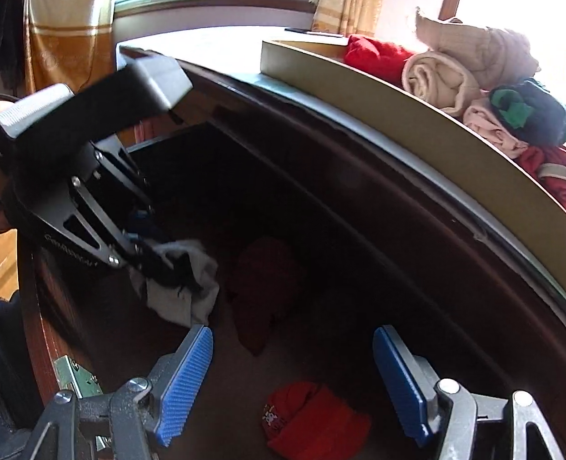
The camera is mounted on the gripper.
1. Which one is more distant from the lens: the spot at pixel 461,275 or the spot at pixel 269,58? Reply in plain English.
The spot at pixel 269,58 lies farther out.
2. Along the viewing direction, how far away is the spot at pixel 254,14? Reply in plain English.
39.6 inches.
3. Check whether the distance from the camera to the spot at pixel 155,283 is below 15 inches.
Yes.
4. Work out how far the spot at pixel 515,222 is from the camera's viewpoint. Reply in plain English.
Close to 4.1 inches.
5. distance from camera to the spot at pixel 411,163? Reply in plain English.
Its depth is about 5.1 inches.
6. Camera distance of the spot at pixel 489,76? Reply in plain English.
Its depth is about 7.2 inches.
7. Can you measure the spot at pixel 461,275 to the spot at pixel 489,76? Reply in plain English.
roughly 8.4 inches
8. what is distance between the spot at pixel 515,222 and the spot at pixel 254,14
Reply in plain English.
approx 53.3 inches
